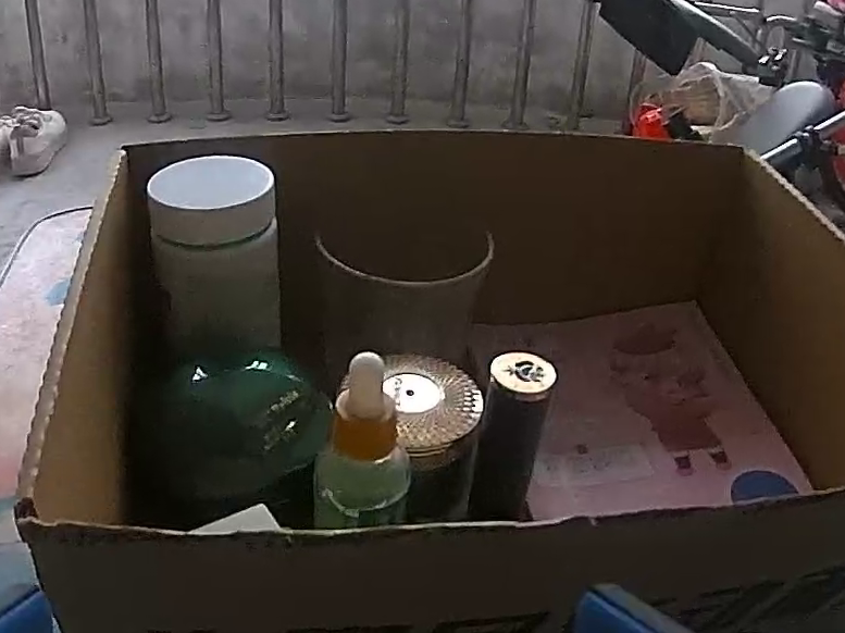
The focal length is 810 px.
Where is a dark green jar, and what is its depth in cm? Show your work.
Location: (232, 423)
Opposite edges: (149, 465), (313, 388)
Span in pixels = sqrt((313 - 149)^2 + (465 - 388)^2) = 181 px
Actual span ≈ 6.8 cm
Depth = focal length * actual span / span in pixels = 810 * 6.8 / 181 = 30.4 cm
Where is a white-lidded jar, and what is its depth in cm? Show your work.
Location: (212, 249)
Opposite edges: (152, 258), (276, 249)
Span in pixels = sqrt((276 - 152)^2 + (258 - 249)^2) = 124 px
Actual span ≈ 5.2 cm
Depth = focal length * actual span / span in pixels = 810 * 5.2 / 124 = 34.0 cm
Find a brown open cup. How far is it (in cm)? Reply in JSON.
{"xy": [402, 303], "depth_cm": 32.2}
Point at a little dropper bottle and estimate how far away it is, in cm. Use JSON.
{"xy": [362, 456], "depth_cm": 26.0}
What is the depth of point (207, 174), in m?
0.33
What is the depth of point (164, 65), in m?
1.93
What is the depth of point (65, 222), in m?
0.53
